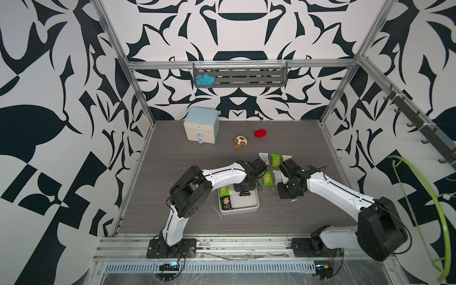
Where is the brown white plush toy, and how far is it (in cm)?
(240, 140), 108.2 cm
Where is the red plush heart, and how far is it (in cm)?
(261, 133), 113.7 cm
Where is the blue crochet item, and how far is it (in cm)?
(206, 80), 92.1 cm
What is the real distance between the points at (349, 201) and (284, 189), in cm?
30.5
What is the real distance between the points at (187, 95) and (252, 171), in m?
0.684
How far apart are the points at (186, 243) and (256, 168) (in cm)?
43.2
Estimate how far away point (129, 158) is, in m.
1.006
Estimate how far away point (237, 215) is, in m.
0.840
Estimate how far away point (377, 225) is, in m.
0.418
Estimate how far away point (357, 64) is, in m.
0.916
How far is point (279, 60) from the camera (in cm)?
94.0
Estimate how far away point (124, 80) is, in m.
0.984
